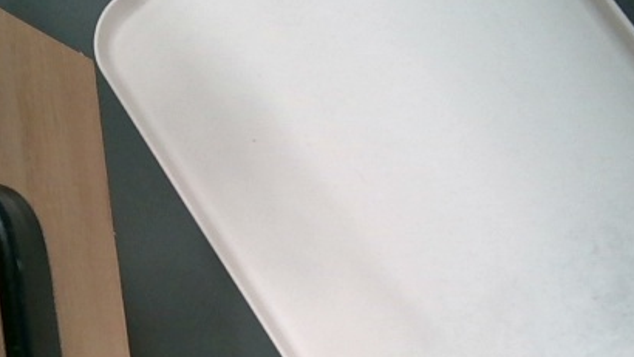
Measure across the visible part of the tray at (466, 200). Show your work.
Actual span ≈ 26.9 cm
Edge pixels: (232, 274), (628, 23)
Span in the image = √((628 - 232)² + (274 - 23)²) = 469 px
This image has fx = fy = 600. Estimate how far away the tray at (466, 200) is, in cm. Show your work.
Distance from the camera = focal length × actual span / span in the image = 600 × 26.9 / 469 = 34.4 cm
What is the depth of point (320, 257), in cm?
38.2
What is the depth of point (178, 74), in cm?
40.1
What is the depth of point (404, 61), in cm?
36.0
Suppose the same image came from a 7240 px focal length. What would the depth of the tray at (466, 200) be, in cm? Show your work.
Distance from the camera = focal length × actual span / span in the image = 7240 × 26.9 / 469 = 415.3 cm
